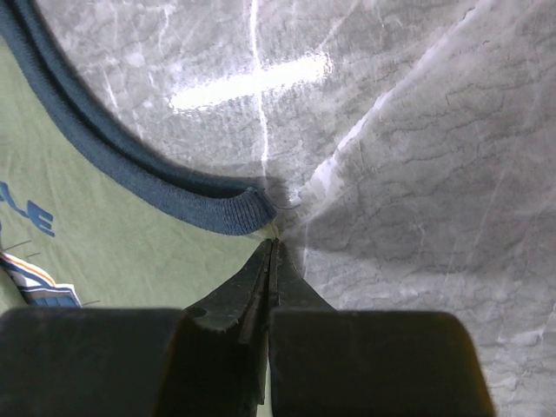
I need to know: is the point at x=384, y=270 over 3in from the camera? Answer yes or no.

yes

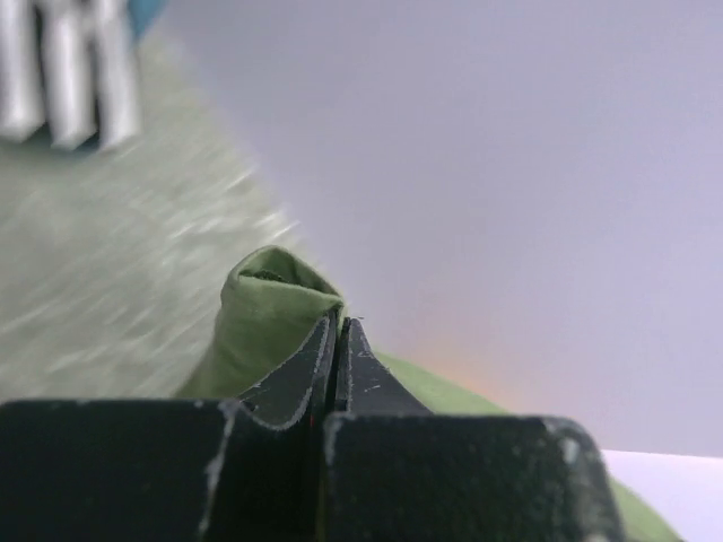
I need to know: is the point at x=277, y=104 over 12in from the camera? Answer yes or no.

yes

